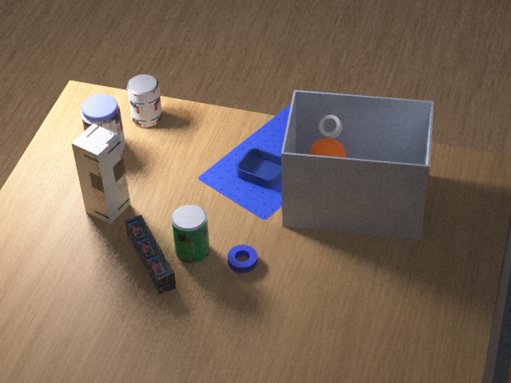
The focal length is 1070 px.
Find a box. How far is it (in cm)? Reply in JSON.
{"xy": [101, 173], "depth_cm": 223.3}
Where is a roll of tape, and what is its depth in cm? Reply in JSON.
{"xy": [327, 120], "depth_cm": 229.2}
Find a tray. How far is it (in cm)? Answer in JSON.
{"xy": [260, 167], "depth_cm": 245.0}
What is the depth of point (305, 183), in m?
2.220
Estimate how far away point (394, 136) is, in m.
2.350
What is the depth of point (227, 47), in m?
3.871
